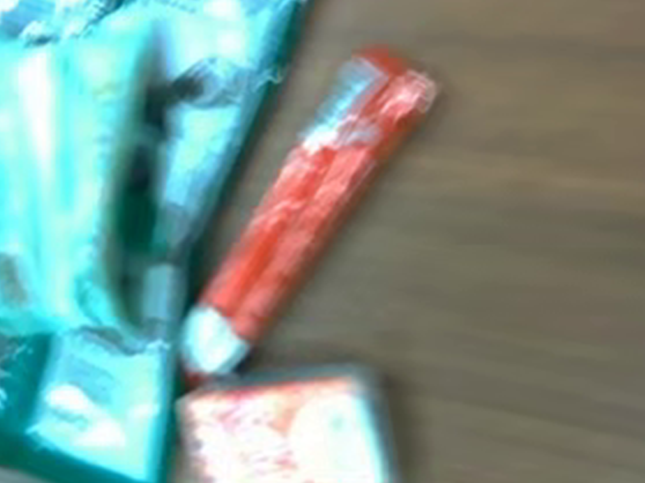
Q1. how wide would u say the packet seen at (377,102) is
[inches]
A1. around 1.2 in

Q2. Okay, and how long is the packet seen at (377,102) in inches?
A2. around 5.9 in

